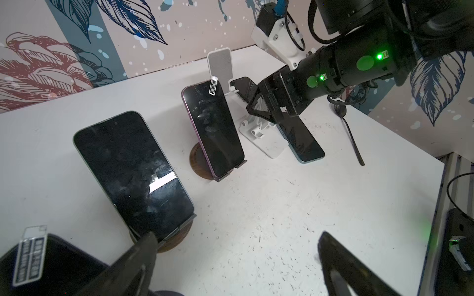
**Question:** longest dimension the dark phone at (117, 146)
**Answer:** 5.7 in

**Question:** How long is the purple-edged phone at (208, 108) in actual size?
**Answer:** 5.7 in

**Question:** Given the purple-edged phone at (208, 108) and the black spoon at (339, 108), return the one farther from the camera.
**Answer:** the black spoon

**Question:** Where along the depth axis is the dark phone at (117, 146), counting from the camera?
**Answer:** 7.5 in

**Question:** How distant is the purple-edged phone at (208, 108) from the dark phone at (117, 146)?
**Answer:** 5.2 in

